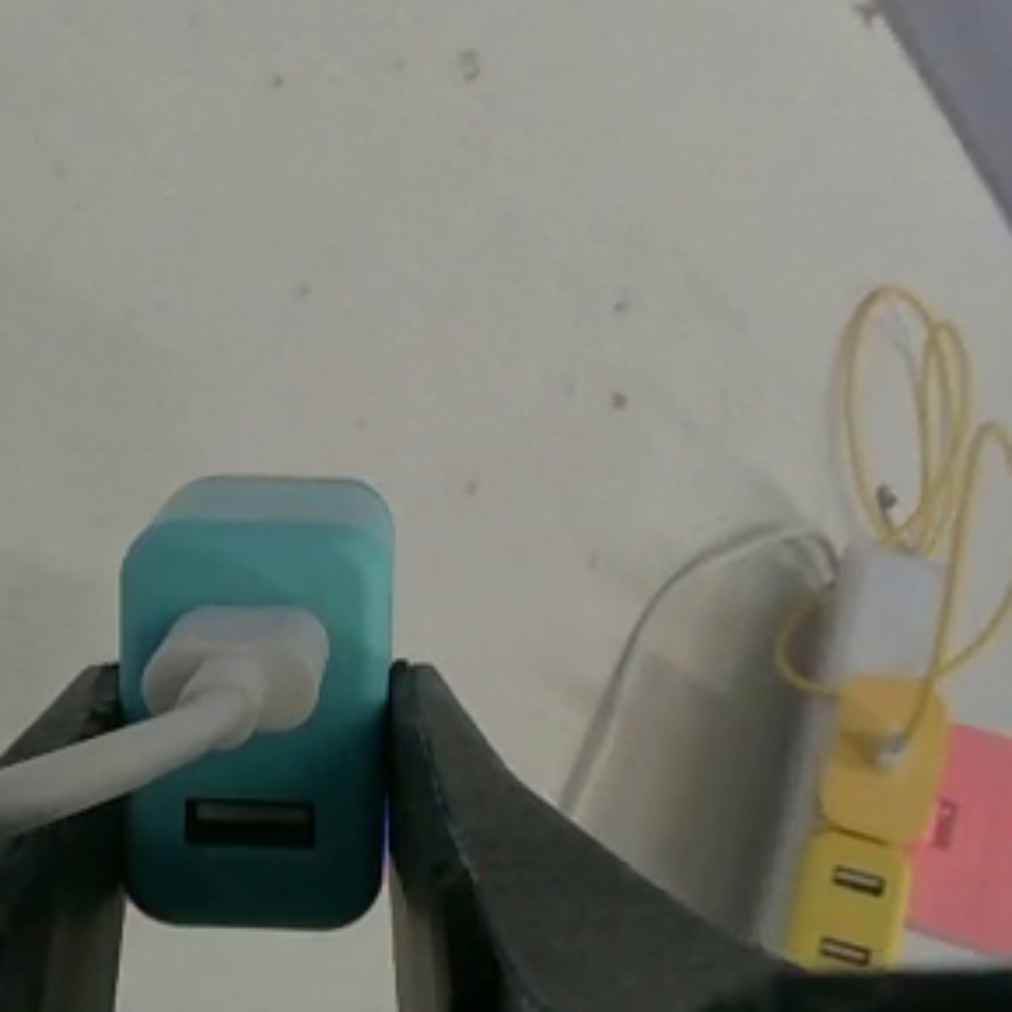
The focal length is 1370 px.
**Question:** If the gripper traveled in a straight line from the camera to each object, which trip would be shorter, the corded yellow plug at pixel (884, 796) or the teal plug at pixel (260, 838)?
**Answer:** The teal plug.

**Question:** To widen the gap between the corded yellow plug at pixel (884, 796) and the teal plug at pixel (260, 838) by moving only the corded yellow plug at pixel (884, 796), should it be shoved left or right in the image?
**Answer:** Right.

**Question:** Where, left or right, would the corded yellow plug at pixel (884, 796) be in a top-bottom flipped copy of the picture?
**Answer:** Right.

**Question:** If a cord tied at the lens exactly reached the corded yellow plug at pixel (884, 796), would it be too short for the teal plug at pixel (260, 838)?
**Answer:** No.

